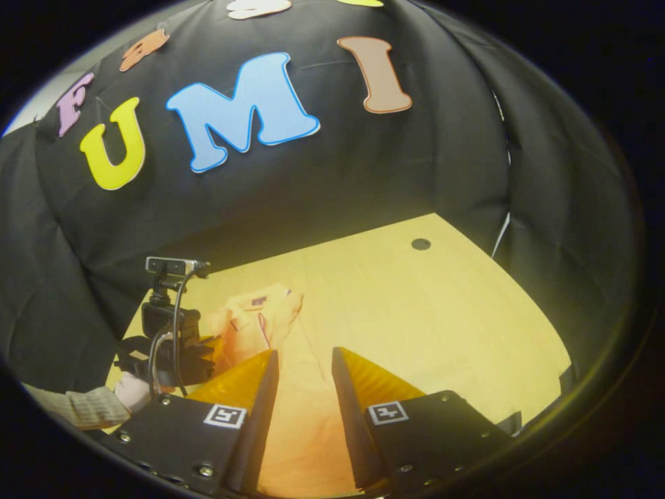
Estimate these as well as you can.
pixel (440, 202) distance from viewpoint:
0.669 m
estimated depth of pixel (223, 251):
0.642 m
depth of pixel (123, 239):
0.533 m
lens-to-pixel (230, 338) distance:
0.418 m
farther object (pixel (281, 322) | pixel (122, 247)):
pixel (122, 247)
